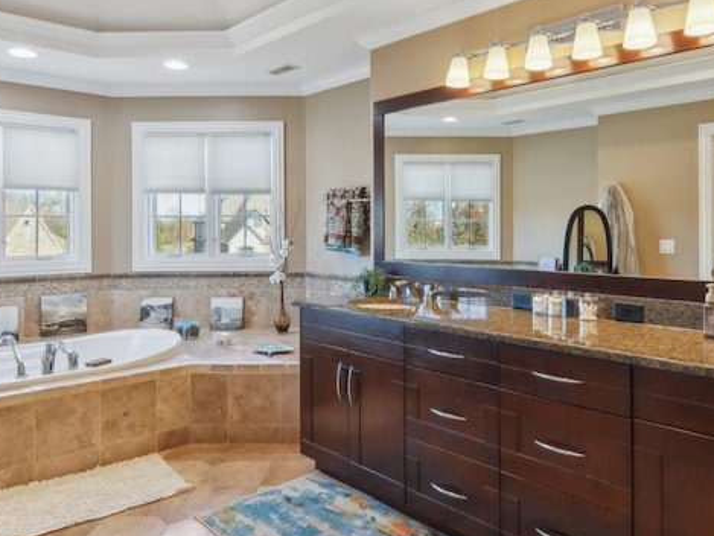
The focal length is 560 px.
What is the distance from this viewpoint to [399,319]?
2.58 metres

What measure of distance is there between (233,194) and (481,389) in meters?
3.05

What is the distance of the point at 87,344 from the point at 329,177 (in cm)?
215

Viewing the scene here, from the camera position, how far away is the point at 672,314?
219 centimetres

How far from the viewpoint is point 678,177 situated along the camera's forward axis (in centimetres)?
221

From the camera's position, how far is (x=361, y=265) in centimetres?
405

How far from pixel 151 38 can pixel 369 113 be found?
1.53m

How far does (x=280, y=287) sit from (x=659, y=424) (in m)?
3.27

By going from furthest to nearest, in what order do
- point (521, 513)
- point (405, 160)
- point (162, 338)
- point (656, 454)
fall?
point (162, 338) → point (405, 160) → point (521, 513) → point (656, 454)

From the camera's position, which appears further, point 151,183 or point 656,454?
point 151,183

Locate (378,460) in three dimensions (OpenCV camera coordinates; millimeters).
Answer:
(109, 935, 2773)

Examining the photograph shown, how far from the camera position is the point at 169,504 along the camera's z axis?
2.93 meters

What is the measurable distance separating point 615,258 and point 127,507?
2.62 meters

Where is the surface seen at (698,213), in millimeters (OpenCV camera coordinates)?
(1368, -217, 2140)

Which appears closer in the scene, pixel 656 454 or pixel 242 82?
pixel 656 454

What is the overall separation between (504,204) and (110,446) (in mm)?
2640

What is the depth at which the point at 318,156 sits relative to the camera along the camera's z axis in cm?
442

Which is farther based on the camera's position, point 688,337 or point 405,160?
point 405,160

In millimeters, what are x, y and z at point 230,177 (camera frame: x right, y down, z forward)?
(-1035, -754, 4624)

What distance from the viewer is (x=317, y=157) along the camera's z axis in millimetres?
4433

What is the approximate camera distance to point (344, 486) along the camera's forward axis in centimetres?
303

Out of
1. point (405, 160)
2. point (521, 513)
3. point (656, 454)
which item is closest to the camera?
point (656, 454)

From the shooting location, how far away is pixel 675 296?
2180 millimetres
